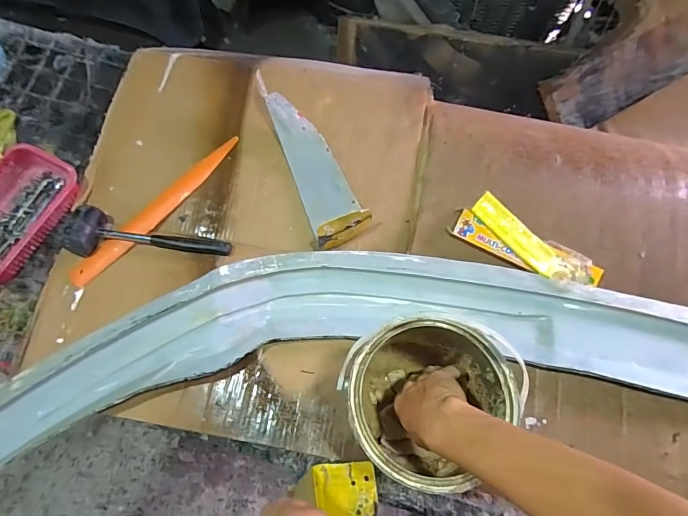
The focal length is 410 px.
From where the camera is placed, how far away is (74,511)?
114.3 cm

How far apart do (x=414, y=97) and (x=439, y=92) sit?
2.573 feet

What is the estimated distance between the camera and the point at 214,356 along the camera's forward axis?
22.30 inches

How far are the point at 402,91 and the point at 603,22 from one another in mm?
983

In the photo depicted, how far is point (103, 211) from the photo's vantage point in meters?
0.67

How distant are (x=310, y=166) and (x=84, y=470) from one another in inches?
46.31

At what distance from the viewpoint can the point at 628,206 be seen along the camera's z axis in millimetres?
663

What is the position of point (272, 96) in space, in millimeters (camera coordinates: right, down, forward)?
(-121, -271, 693)

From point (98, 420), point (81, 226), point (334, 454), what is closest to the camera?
point (334, 454)

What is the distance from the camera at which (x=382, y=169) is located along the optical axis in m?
0.71

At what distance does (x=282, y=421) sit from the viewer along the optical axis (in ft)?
1.91

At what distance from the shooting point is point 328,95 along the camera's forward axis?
761mm

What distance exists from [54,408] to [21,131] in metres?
0.52

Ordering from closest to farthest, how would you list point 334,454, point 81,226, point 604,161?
point 334,454 < point 81,226 < point 604,161

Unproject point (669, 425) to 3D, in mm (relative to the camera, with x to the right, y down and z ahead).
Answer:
(434, 224, 560)

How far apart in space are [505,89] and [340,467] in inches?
52.63

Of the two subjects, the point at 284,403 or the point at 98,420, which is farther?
the point at 98,420

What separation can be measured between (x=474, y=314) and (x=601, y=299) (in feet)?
0.58

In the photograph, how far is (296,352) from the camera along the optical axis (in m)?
0.61

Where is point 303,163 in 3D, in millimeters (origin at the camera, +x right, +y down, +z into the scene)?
(-69, -159, 694)

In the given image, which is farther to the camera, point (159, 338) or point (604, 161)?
point (604, 161)

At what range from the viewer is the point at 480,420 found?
35.1 centimetres

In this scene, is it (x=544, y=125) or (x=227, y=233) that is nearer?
(x=227, y=233)
